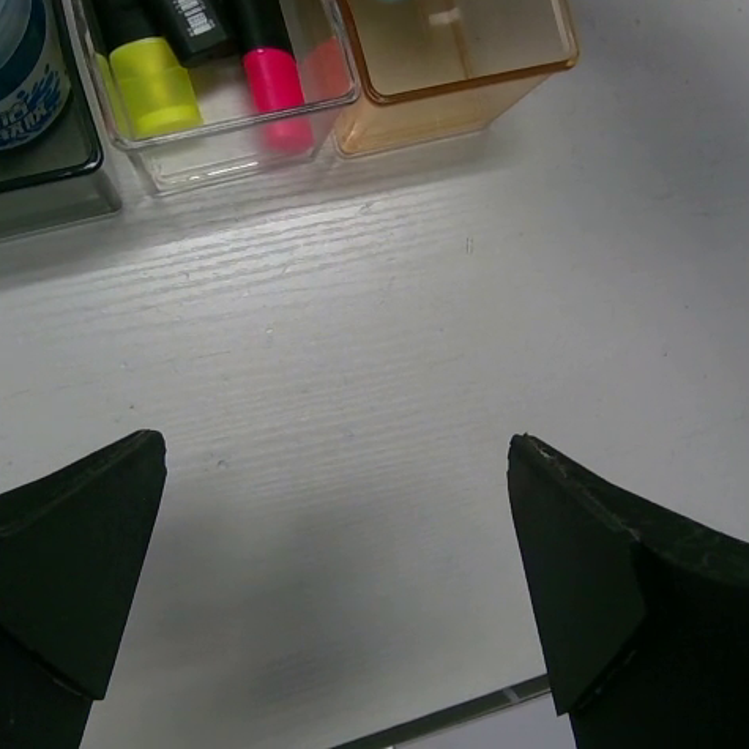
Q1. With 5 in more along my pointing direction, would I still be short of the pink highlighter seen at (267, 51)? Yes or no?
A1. Yes

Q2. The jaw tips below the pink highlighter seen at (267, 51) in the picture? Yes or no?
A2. Yes

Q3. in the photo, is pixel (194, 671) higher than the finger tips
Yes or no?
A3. No

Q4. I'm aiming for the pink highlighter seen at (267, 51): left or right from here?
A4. Left

